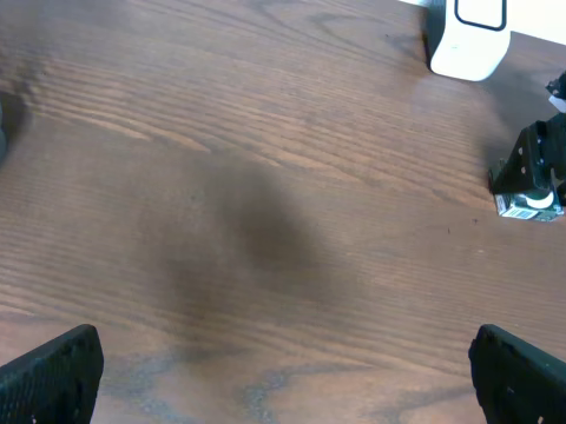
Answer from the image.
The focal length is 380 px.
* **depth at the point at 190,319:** 31 centimetres
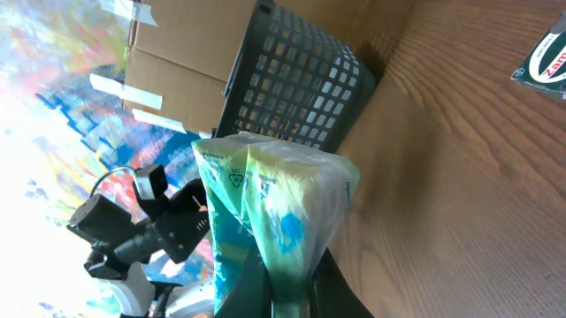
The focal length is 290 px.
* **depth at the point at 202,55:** 88 centimetres
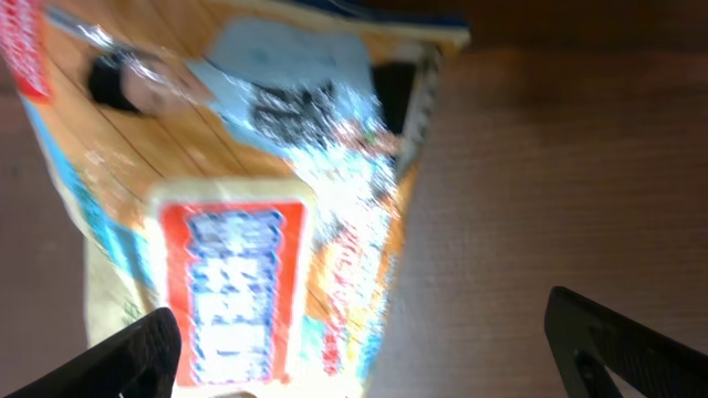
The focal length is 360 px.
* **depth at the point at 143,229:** 11 centimetres
